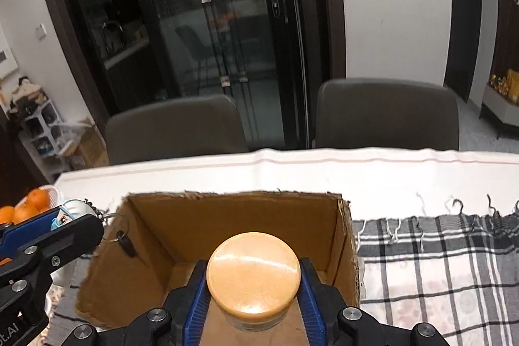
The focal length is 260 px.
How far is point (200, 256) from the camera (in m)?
0.339
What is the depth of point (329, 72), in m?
1.191
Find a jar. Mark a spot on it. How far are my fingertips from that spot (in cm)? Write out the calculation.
Where the fingertips would meet: at (255, 270), depth: about 12.9 cm
Jar: at (253, 280), depth: about 10.0 cm
Forward = object depth - fingertip depth = 10.0 - 12.9 = -2.9 cm
Right of the fingertips: about -0.1 cm
Down from the fingertips: about -0.4 cm
Distance = sqrt(forward^2 + right^2 + down^2) = sqrt((-2.9)^2 + (-0.1)^2 + (-0.4)^2) = 2.9 cm
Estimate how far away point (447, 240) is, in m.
0.315
